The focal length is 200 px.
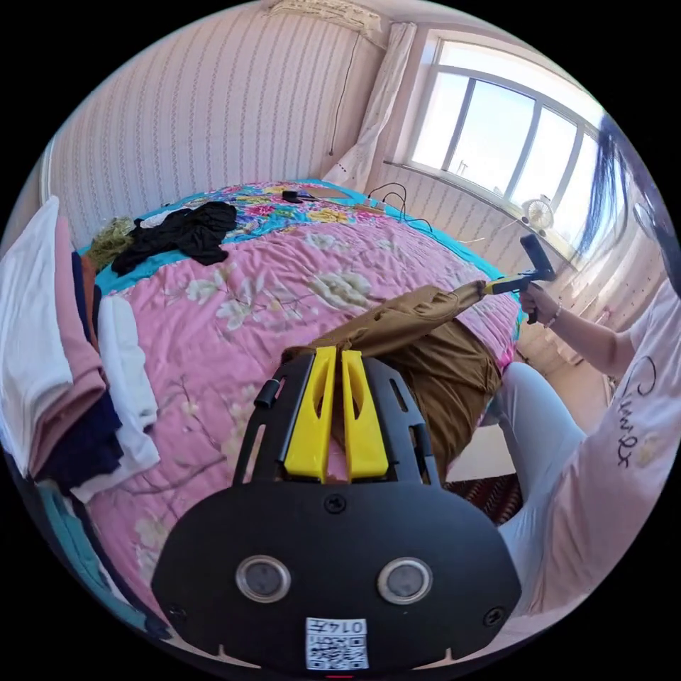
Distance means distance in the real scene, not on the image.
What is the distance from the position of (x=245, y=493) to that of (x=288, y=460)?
2.0 cm

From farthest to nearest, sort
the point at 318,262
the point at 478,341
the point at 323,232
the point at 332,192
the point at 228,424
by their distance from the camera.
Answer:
1. the point at 332,192
2. the point at 323,232
3. the point at 318,262
4. the point at 478,341
5. the point at 228,424

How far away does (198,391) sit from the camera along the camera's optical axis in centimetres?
27.4

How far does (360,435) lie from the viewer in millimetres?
71

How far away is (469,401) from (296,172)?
2.093m

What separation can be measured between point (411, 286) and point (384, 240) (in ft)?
0.990

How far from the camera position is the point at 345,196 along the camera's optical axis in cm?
116.5

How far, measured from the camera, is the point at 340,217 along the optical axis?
2.848 feet

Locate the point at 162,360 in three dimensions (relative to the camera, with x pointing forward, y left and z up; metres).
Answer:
(0.288, 0.343, -0.024)

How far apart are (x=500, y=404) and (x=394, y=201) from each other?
196.9 centimetres

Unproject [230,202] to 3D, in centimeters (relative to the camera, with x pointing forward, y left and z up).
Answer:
(85.3, 63.1, 82.4)

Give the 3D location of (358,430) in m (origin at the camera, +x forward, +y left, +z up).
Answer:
(0.073, -0.006, -0.032)

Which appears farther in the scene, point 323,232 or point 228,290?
point 323,232

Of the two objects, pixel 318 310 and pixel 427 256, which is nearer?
pixel 318 310

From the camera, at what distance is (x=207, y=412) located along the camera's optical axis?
0.258 m

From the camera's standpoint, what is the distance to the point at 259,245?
568mm

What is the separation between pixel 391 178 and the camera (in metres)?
1.503

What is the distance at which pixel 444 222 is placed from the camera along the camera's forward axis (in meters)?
1.402

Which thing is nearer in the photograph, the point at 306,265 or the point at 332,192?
the point at 306,265

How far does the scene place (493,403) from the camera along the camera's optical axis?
0.496 metres

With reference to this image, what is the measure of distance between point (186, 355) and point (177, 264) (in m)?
0.376

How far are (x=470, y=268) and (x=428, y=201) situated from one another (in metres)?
1.117

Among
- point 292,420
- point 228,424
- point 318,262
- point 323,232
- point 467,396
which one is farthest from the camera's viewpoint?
point 323,232
